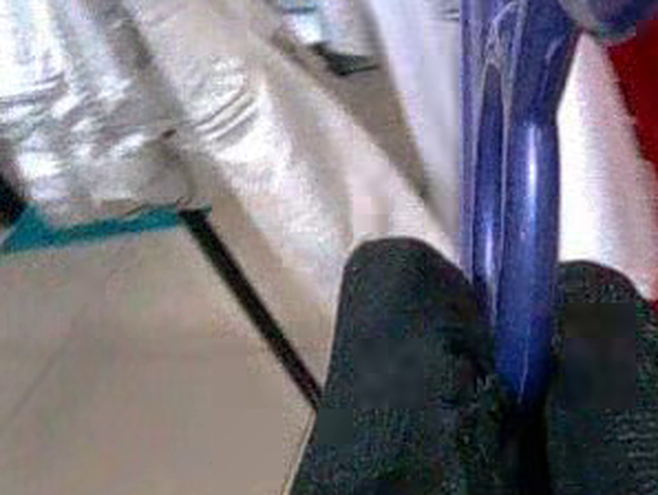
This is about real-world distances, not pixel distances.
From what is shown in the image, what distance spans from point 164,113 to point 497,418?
557 millimetres

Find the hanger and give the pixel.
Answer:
(508, 122)

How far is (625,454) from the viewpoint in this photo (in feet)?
0.203

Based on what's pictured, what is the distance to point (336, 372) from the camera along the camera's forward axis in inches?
2.90

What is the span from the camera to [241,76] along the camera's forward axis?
56.3cm

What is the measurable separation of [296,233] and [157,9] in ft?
0.539

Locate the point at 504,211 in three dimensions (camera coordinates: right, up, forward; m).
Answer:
(0.014, 0.003, 0.073)

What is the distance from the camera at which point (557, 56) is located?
0.212ft

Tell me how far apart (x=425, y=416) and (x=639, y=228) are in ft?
1.518

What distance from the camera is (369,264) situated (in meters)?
0.086

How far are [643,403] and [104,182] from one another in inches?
24.11

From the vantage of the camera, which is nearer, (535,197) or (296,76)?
(535,197)

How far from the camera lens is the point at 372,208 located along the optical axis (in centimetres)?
62.1

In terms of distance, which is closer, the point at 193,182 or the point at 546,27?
the point at 546,27

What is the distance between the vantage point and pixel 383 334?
0.074 meters

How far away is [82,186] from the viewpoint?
0.648 meters

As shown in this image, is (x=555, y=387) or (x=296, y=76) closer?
(x=555, y=387)

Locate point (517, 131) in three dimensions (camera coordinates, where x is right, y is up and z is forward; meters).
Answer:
(0.015, 0.009, 0.071)
